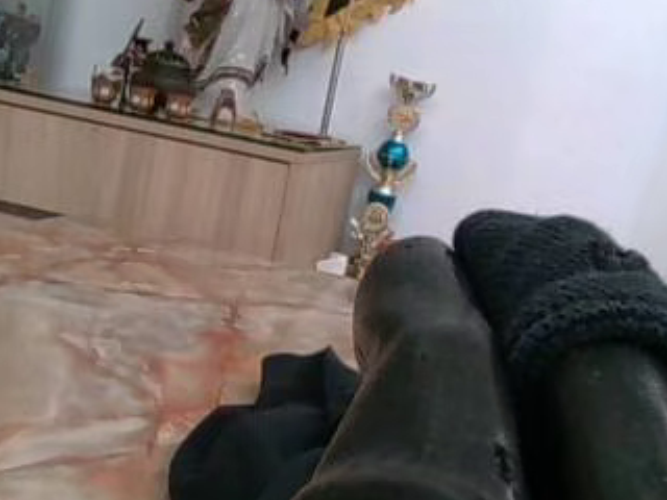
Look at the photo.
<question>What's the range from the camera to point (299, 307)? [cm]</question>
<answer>91.2 cm</answer>
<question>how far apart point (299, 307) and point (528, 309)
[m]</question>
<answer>0.841 m</answer>
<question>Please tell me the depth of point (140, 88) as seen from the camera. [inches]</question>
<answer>51.6 in</answer>
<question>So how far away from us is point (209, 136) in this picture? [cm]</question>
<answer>122.2 cm</answer>
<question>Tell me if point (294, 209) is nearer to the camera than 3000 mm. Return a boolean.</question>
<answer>True</answer>
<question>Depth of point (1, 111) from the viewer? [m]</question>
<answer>1.271 m</answer>
